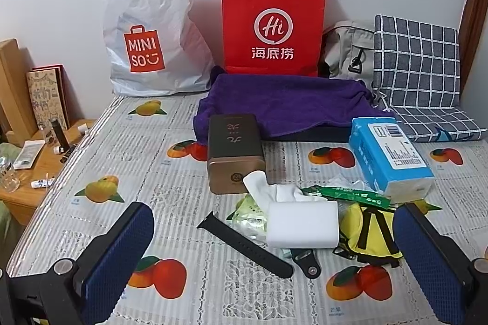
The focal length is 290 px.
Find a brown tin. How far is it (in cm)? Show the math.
Position in the image: (235, 151)
Endpoints: (207, 155), (262, 153)
Size in pixels = √((262 - 207)² + (155 - 153)²) = 55 px
Real size ≈ 7.7 cm
Distance from the camera = focal length × real size / size in pixels = 290 × 7.7 / 55 = 40.6 cm
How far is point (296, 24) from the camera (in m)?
0.614
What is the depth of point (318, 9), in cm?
59.7
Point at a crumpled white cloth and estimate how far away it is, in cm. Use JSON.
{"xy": [268, 189], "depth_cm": 35.7}
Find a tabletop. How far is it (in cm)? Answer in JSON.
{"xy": [60, 172], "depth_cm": 40.0}
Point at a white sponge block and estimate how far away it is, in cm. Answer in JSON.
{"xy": [301, 224], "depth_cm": 30.2}
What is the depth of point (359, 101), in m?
0.612
